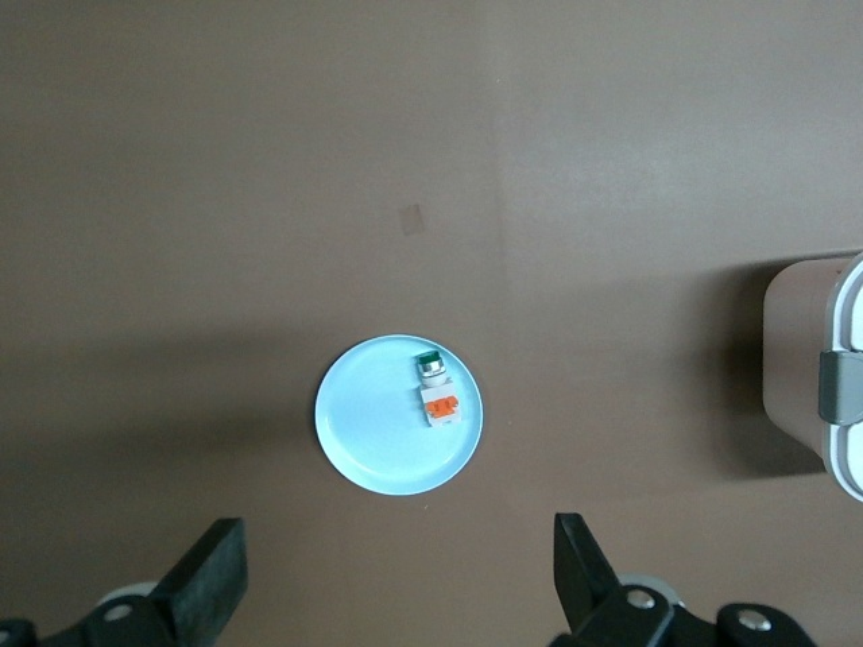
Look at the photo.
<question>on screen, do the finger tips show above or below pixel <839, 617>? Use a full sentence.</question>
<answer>The finger tips appear above pixel <839, 617> in the 2D image.</answer>
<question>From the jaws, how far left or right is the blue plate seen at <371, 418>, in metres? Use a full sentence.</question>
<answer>Measured sideways from the fingers, the position of the blue plate seen at <371, 418> is 0.063 metres to the left.</answer>
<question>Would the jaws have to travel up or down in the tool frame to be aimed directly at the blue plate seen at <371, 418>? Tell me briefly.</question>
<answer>You'd move down.</answer>
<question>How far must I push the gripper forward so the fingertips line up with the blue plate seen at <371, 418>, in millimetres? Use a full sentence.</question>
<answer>Moving straight along its axis, the tool tip reaches the level of the blue plate seen at <371, 418> after 418 millimetres.</answer>
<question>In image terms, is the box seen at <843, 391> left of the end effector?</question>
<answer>no</answer>
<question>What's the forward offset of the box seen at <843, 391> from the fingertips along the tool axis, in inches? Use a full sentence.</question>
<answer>The forward offset of the box seen at <843, 391> from the gripper's fingertips along the approach axis is 10.8 inches.</answer>
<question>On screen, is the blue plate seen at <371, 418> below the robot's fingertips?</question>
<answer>No.</answer>
